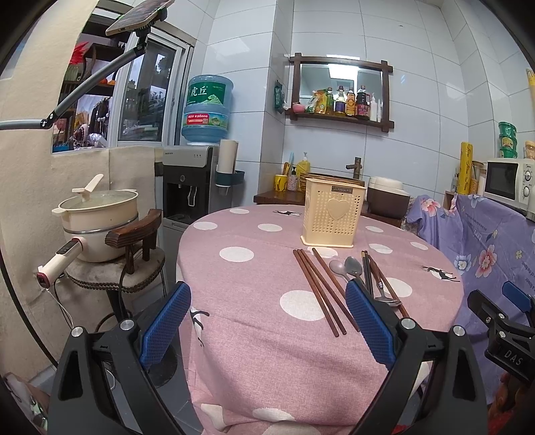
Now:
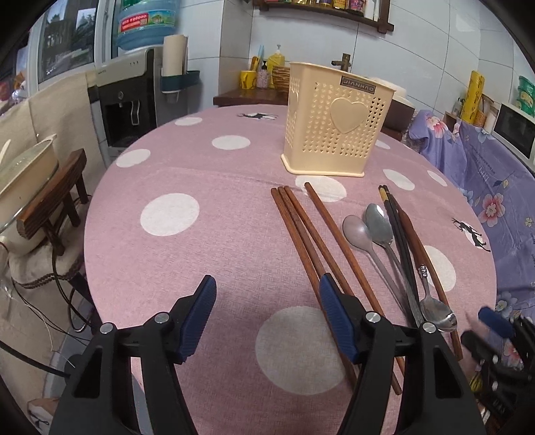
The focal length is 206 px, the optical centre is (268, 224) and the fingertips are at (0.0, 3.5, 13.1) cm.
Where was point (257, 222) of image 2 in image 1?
[284, 262]
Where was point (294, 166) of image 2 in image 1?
[308, 241]
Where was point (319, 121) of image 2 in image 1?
[321, 214]
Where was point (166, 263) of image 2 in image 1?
[237, 271]
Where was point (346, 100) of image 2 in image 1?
[335, 200]
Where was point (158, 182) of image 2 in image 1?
[227, 240]
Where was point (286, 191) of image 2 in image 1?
[301, 251]
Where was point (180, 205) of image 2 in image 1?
[243, 252]
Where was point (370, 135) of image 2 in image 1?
[353, 219]
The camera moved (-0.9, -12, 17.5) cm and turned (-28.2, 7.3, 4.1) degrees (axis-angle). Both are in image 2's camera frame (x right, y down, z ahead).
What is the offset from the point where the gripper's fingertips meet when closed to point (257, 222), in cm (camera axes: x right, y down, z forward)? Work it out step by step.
Match in image 1: (284, 262)
Lens distortion: small
Corrected for the turn = (284, 262) rotated by (28.2, -7.3, -4.1) degrees = (256, 158)
Disparity in y = 158 - 222 = -64 px
Pixels from centre = 158 - 224 = -66 px
Depth = (focal length × move down - pixels from centre × move ahead) / disparity = (206 × (-12) - (-66) × 17.5) / (-64) = (-2472 - (-1155)) / (-64) = -1317 / (-64) = 20.6 cm
Right of the camera = (x - centre x) × depth / focal length = (257 - 268) × 20.6 / 206 = -1.1 cm
Down from the camera = (y - centre y) × depth / focal length = (222 - 224) × 20.6 / 206 = -0.2 cm
Offset = (right, down, depth) - fingertips = (-1.1, -0.2, 20.6) - (0.0, 3.5, 13.1) = (-1.1, -3.7, 7.5) cm
Between the fingers? no
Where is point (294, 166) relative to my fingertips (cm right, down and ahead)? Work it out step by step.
Match in image 1: (308, 241)
Lens distortion: too large to triangulate
Depth by eye ≈ 27.8 cm
Right of the camera ≈ 3.7 cm
Down from the camera ≈ -8.2 cm
Offset = (right, down, depth) - fingertips = (3.7, -8.2, 27.8) - (0.0, 3.5, 13.1) = (3.7, -11.7, 14.7) cm
Between the fingers? no
